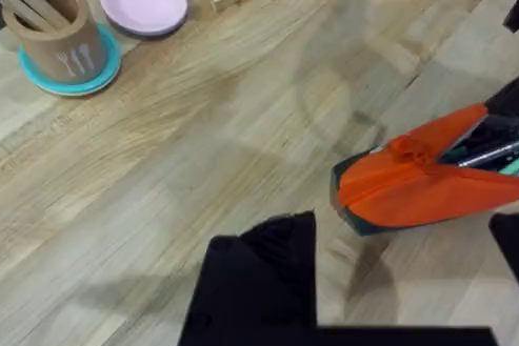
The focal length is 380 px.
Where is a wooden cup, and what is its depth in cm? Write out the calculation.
Pixel: (65, 52)
Edges: (26, 53), (95, 26)
Span in the image = √((95 − 26)² + (53 − 26)²) = 74 px
Real span ≈ 5.6 cm
Depth = focal length × real span ÷ span in the image = 380 × 5.6 ÷ 74 = 28.8 cm
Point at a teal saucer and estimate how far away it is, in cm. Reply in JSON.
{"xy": [84, 88], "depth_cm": 33.9}
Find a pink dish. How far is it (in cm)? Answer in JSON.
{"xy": [150, 17], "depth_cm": 37.9}
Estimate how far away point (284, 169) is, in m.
0.38
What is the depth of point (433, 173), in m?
0.31
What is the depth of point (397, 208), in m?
0.33
